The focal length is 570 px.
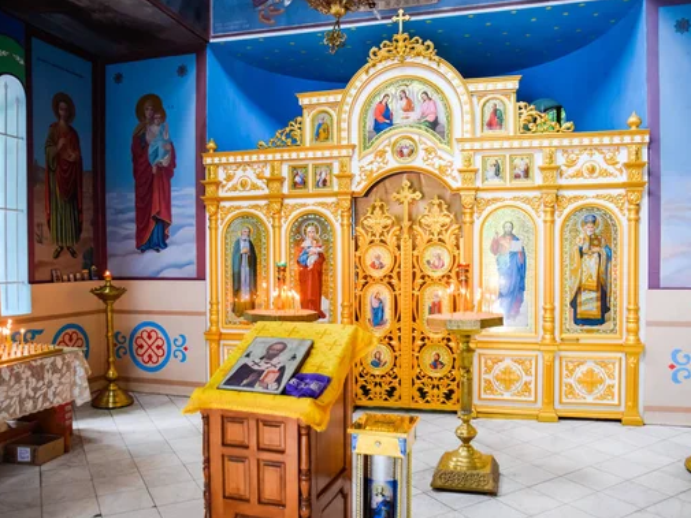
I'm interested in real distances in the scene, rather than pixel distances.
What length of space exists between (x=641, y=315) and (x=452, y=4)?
14.6 feet

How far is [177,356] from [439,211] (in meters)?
4.28

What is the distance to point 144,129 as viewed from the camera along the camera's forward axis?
8407 mm

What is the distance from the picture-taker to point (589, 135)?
21.8ft

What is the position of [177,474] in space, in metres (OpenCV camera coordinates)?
(-1.53, 1.96, 5.20)

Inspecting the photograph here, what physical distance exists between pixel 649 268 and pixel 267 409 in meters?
5.47

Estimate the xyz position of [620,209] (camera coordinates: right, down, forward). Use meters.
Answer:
(3.27, -0.59, 6.67)

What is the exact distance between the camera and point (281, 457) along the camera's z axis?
298cm

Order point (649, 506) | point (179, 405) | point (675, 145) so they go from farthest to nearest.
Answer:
point (179, 405) → point (675, 145) → point (649, 506)

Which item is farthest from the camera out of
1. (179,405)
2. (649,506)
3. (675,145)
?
(179,405)

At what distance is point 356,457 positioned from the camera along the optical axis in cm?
301

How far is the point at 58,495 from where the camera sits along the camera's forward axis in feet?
15.7

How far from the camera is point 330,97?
748 cm

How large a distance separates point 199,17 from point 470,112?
12.9ft

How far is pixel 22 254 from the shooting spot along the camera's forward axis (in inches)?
294

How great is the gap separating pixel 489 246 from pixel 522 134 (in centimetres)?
142

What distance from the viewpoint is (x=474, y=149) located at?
23.1 ft

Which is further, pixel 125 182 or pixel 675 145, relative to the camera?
pixel 125 182

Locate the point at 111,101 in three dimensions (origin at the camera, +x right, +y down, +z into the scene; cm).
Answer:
(-348, -234, 860)

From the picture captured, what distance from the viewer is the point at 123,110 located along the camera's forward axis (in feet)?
28.0

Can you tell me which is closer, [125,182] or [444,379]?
[444,379]

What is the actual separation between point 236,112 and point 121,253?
271 centimetres

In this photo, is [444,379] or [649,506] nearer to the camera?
[649,506]
